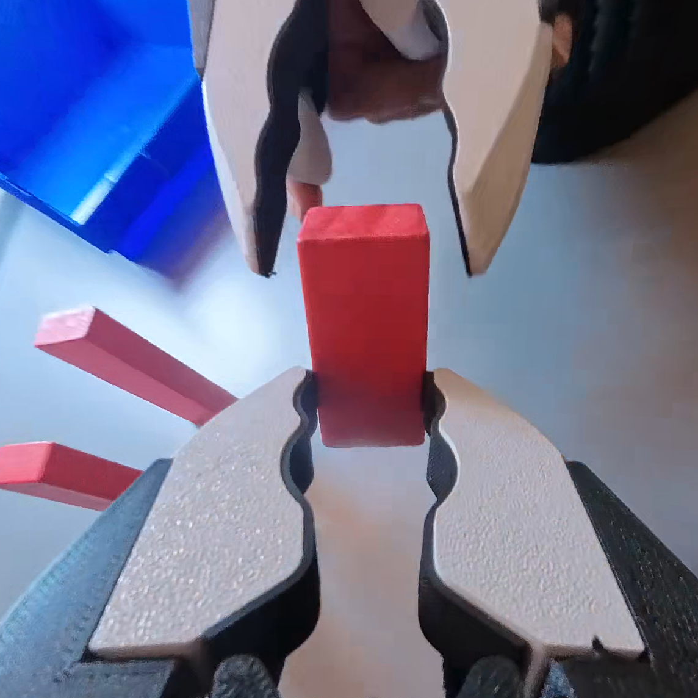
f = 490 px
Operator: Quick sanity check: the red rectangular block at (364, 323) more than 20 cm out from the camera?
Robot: No.
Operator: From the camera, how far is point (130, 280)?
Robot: Its depth is about 35.8 cm.
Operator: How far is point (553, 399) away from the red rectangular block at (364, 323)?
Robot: That's roughly 11.0 cm.
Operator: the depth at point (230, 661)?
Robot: About 5.6 cm.
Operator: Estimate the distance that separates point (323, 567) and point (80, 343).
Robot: 13.1 cm or so.
